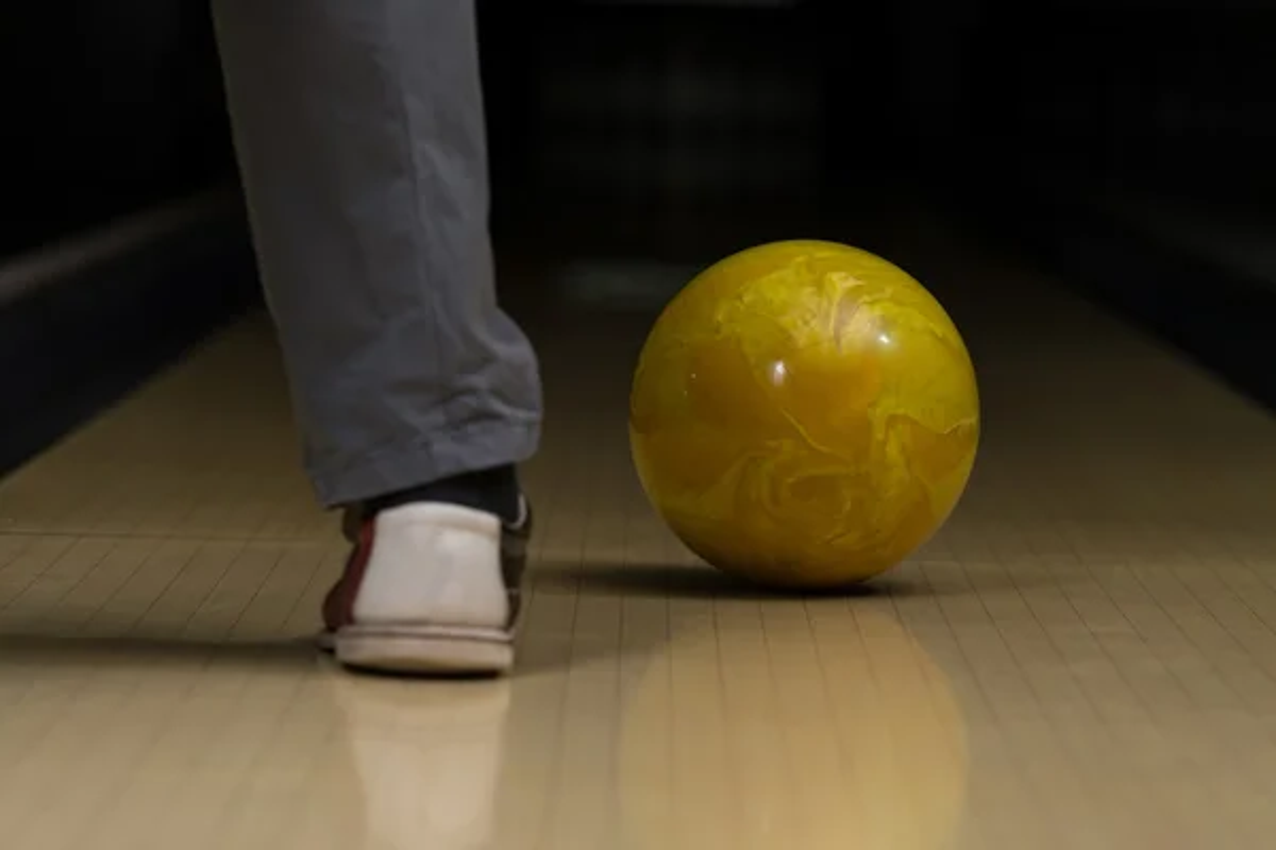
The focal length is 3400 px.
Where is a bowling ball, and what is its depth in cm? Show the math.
Position in the image: (804, 415)
Edge pixels: (630, 415), (975, 415)
Apparent size = 975 - 630 = 345 px
Real size ≈ 21.7 cm
Distance from the camera = focal length × real size / apparent size = 3400 × 21.7 / 345 = 213.9 cm
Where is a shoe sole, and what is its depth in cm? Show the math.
Position in the image: (422, 651)
Edge pixels: (320, 647), (513, 653)
Apparent size = √((513 - 320)² + (653 - 647)²) = 193 px
Real size ≈ 10.9 cm
Distance from the camera = focal length × real size / apparent size = 3400 × 10.9 / 193 = 192.0 cm
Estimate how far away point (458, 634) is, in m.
1.902
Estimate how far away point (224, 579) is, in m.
2.208
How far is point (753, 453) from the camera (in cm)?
212.8
